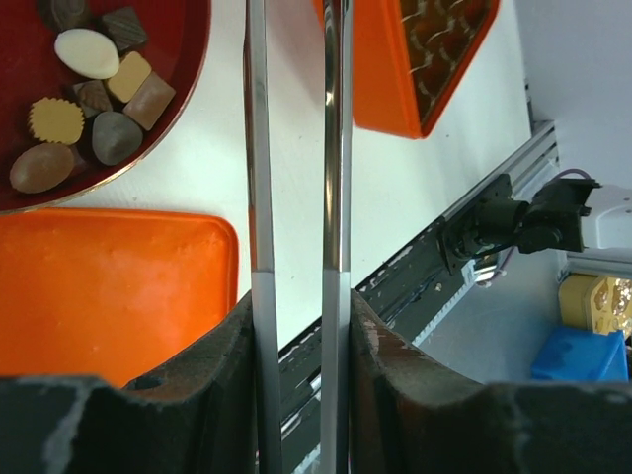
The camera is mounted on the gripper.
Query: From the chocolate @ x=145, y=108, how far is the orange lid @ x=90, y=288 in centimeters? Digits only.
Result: 13
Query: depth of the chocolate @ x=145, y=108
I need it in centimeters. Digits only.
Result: 29
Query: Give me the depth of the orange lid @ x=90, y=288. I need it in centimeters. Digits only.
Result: 29
